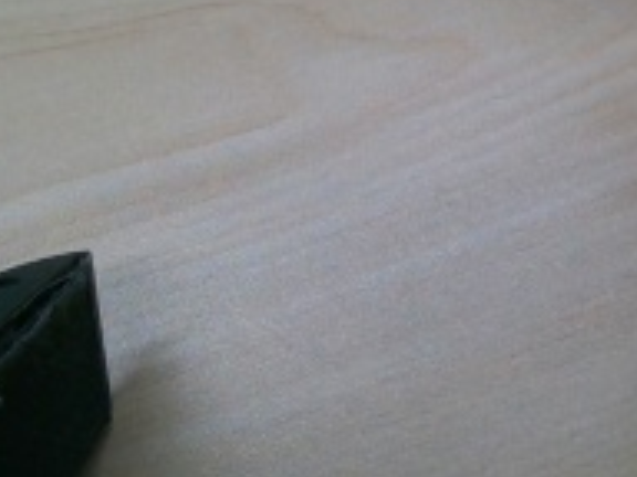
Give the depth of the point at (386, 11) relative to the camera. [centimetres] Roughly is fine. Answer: 13 centimetres
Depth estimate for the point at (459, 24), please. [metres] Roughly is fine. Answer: 0.13 metres
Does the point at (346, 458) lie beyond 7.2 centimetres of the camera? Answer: yep
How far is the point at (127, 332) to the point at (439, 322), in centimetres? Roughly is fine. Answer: 4 centimetres
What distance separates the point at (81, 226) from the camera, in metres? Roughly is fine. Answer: 0.11 metres
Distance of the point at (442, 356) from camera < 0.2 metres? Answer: yep
